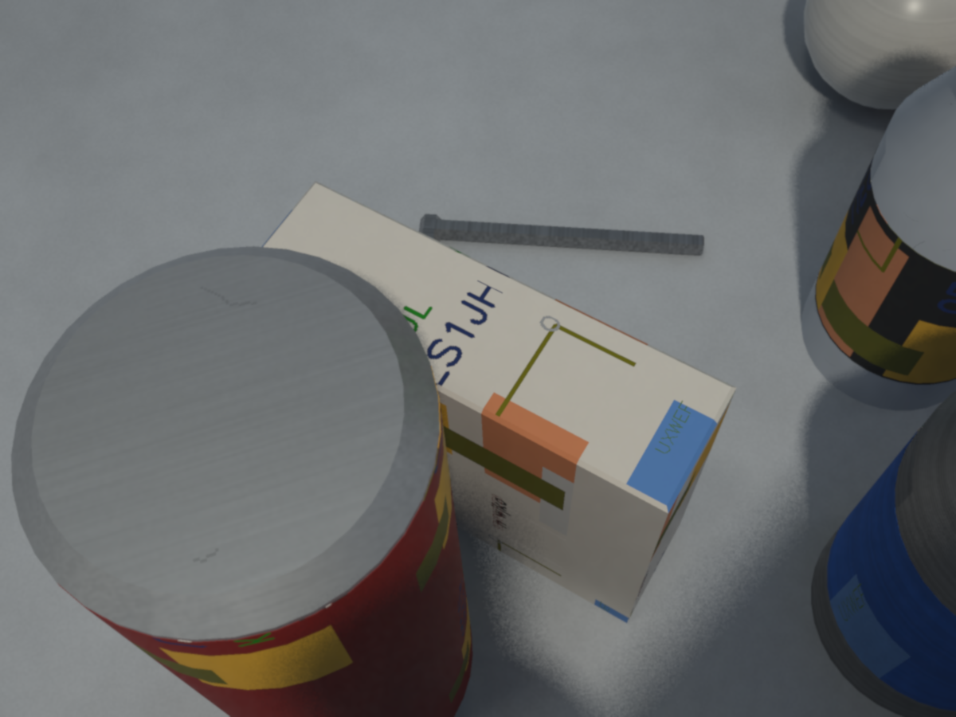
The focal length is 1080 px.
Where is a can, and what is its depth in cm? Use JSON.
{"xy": [253, 487], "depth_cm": 12.6}
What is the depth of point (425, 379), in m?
0.135
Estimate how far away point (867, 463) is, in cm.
26.8
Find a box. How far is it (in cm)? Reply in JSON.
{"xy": [535, 405], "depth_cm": 19.3}
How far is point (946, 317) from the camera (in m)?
0.233
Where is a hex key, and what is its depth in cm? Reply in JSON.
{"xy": [561, 237], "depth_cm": 29.5}
